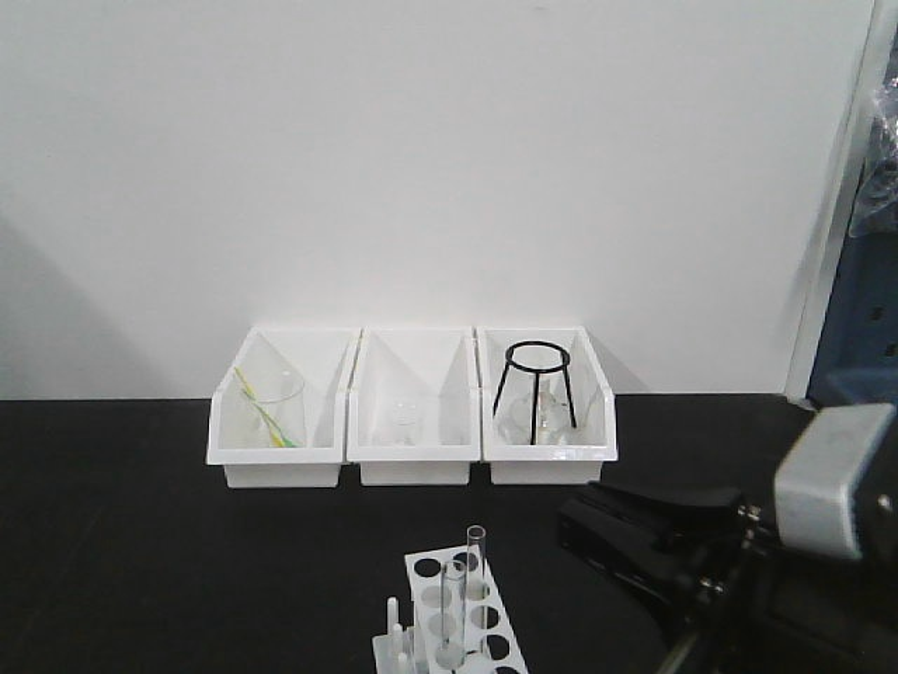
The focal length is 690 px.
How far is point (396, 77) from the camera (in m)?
0.842
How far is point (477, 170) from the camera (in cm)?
89.3
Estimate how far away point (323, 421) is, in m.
0.959
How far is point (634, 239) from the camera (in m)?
0.928
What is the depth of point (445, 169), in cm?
89.1
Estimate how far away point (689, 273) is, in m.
0.955
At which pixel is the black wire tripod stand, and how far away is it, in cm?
(511, 362), 98.0 cm
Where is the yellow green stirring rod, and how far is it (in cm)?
(278, 434), 90.3 cm
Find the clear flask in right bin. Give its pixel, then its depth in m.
(515, 421), 0.941 m
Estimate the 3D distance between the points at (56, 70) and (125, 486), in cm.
50.8
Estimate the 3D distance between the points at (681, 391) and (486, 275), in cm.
34.7
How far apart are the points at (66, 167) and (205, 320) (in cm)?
25.8
